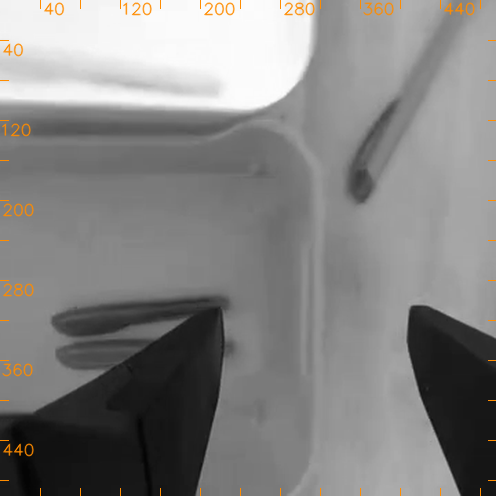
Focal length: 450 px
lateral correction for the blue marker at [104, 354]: Left.
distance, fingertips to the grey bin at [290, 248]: 12 cm.
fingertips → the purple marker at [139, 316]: 15 cm.
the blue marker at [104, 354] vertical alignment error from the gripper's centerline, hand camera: Down: 7 cm.
